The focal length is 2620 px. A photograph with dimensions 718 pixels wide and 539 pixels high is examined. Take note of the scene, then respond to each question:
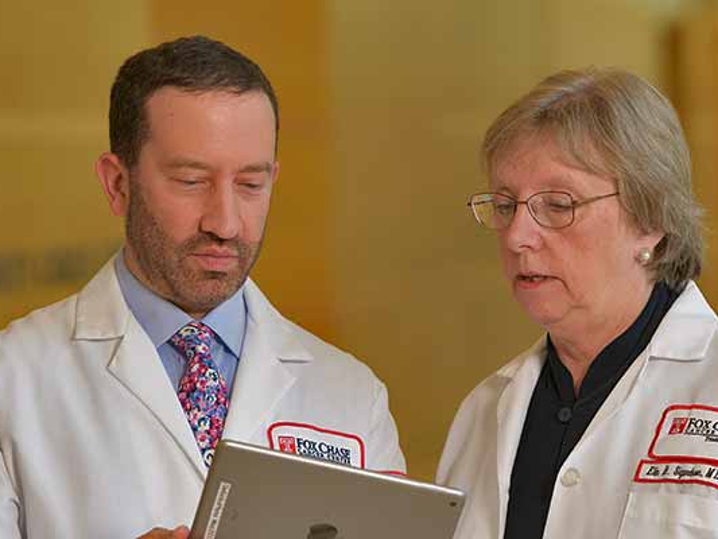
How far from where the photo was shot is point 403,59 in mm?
9703

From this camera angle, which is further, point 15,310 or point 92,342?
point 15,310

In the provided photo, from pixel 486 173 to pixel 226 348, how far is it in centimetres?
53

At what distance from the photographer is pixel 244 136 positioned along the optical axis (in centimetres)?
418

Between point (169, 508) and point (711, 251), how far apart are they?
25.8ft

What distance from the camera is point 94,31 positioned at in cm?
736

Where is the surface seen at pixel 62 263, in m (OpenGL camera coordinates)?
(-0.83, 0.02, -7.31)

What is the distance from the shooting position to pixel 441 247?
10148 mm

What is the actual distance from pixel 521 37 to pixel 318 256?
192cm

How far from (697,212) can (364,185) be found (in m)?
5.03

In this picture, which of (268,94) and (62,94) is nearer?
(268,94)

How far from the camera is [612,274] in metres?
4.24

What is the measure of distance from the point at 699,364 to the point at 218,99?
0.87 meters

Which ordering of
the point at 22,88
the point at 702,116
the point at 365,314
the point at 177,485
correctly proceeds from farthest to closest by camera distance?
1. the point at 702,116
2. the point at 365,314
3. the point at 22,88
4. the point at 177,485

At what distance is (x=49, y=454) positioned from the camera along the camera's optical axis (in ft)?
13.4

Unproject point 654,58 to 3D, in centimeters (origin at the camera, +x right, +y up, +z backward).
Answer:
(131, 94, -1164)

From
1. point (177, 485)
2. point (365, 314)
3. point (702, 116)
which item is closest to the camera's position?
point (177, 485)

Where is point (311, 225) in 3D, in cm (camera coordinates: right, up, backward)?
(-16, 15, -899)

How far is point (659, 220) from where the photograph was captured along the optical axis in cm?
423

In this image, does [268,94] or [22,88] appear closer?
[268,94]

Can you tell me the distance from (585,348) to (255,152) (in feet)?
2.10

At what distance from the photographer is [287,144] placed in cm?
881

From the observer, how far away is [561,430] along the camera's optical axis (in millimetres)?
4316
